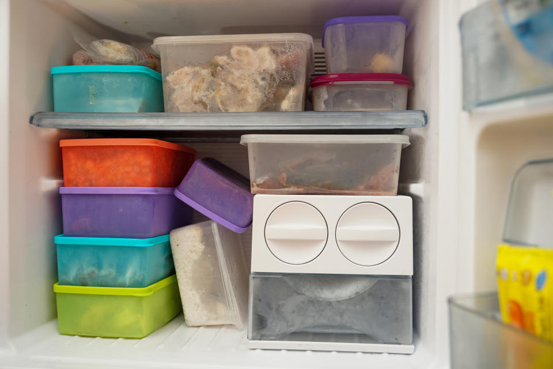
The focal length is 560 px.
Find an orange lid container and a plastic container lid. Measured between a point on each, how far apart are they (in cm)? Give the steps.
Orange lid container: pixel (124, 162), depth ≈ 71.9 cm
Plastic container lid: pixel (324, 139), depth ≈ 67.7 cm
Gap in the image plane ≈ 25.4 cm
Depth gap = 71.9 - 67.7 = 4.2 cm
Distance = √(gap in the image plane² + depth gap²) = √(25.4² + 4.2²) = 25.7 cm
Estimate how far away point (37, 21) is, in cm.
71.6
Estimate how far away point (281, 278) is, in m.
0.674
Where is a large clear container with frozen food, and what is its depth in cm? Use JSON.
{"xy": [324, 163], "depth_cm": 68.7}
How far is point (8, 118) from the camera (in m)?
0.666
